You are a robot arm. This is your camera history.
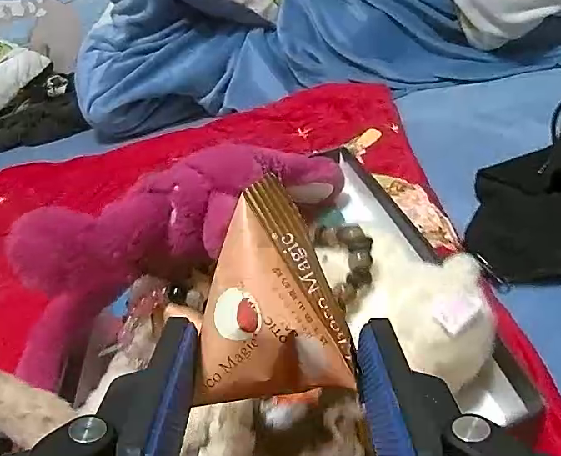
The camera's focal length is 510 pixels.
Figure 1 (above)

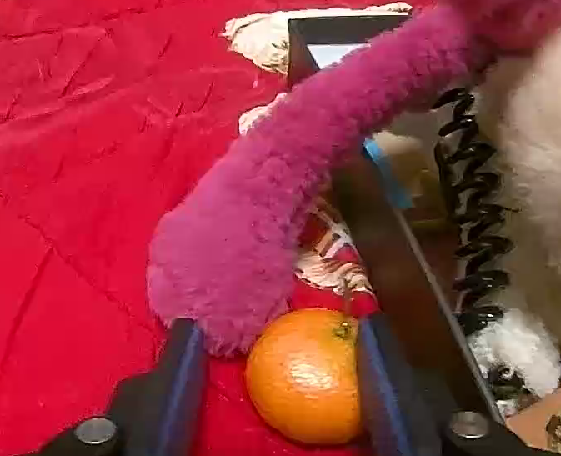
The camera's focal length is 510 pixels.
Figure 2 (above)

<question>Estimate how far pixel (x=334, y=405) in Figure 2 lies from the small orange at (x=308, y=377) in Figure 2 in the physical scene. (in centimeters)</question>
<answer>0.9 centimetres.</answer>
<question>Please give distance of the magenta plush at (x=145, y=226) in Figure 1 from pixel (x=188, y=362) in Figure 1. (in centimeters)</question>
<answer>16.6 centimetres.</answer>
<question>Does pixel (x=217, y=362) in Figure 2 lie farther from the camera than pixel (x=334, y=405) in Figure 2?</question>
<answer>Yes.</answer>
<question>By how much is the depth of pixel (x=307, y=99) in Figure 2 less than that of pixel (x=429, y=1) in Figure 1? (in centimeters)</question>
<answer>59.6 centimetres.</answer>
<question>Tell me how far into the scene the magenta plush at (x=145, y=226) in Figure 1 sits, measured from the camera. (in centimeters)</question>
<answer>26.1 centimetres.</answer>
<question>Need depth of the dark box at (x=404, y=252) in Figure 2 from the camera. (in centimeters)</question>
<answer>13.3 centimetres.</answer>
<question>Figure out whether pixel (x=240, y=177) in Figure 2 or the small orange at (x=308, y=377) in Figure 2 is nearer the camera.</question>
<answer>The small orange at (x=308, y=377) in Figure 2.</answer>
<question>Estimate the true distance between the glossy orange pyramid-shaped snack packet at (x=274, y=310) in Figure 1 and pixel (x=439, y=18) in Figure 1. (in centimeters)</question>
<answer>76.9 centimetres.</answer>
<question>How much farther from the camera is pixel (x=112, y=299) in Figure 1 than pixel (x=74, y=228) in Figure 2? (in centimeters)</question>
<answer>10.1 centimetres.</answer>
